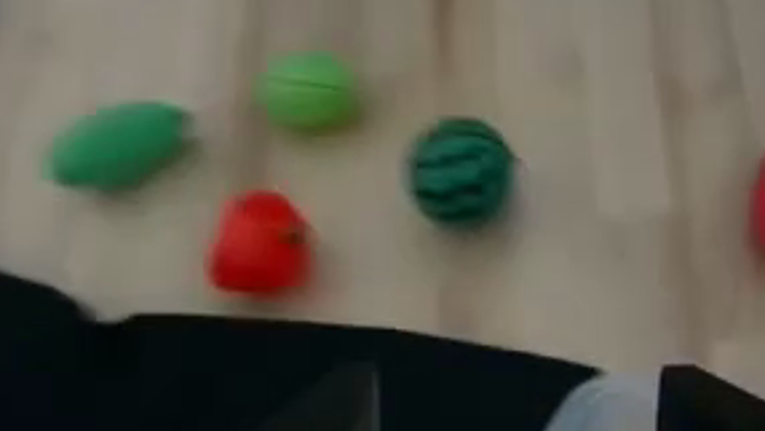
Input: Which way does the black cloth located at (44, 410) travel if it's shoved inward, toward the photo's middle, right or left?
Output: Right.
Input: Suppose a robot must pull the black cloth located at (44, 410), not push it, so it lines up with the image centre. Which side of the black cloth located at (44, 410) should the gripper hold, left or right?
Output: Right.
